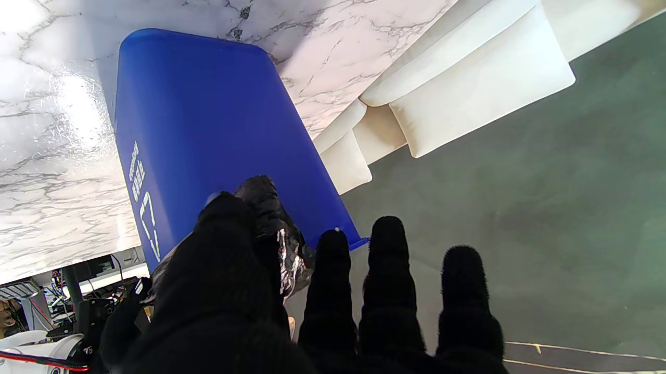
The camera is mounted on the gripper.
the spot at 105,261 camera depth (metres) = 1.307
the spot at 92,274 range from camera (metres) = 1.268
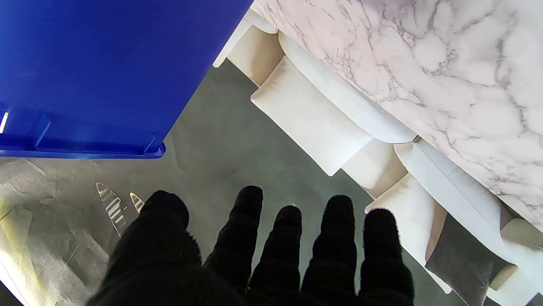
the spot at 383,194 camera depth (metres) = 0.591
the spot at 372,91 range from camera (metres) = 0.376
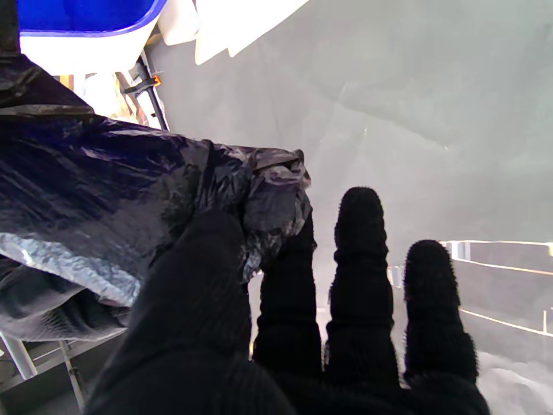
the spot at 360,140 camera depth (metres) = 0.557
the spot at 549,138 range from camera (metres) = 0.370
